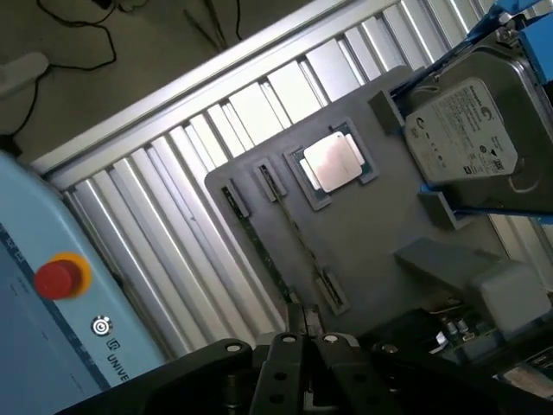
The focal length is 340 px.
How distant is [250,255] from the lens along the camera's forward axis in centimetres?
31.0

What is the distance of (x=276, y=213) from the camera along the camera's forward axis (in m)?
0.304

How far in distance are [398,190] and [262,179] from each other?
0.123 meters

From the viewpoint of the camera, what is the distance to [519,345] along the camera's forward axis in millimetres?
307

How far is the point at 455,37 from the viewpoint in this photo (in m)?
0.304

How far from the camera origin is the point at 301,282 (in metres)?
0.307

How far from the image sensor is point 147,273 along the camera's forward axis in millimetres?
316

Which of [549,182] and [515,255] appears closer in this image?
[549,182]

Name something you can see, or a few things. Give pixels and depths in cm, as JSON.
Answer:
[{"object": "grey holder tray", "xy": [372, 233], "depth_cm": 30.5}, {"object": "red stop button", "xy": [59, 277], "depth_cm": 25.3}, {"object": "ram", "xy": [260, 252], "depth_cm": 29.9}, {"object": "hard drive", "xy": [472, 130], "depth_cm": 20.6}, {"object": "silver processor", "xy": [333, 161], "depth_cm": 28.8}]

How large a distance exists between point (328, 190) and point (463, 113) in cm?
11.7

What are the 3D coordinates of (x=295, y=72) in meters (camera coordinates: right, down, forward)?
(0.017, -0.125, 0.305)

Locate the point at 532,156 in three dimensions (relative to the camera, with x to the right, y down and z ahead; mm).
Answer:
(133, -29, 174)

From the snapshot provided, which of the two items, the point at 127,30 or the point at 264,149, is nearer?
the point at 264,149

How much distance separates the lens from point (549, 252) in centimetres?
31.5

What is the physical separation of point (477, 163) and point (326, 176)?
4.43 inches

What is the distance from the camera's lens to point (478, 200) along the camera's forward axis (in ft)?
0.784

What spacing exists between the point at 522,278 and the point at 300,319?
11.9 centimetres

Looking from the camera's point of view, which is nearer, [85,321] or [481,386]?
[481,386]
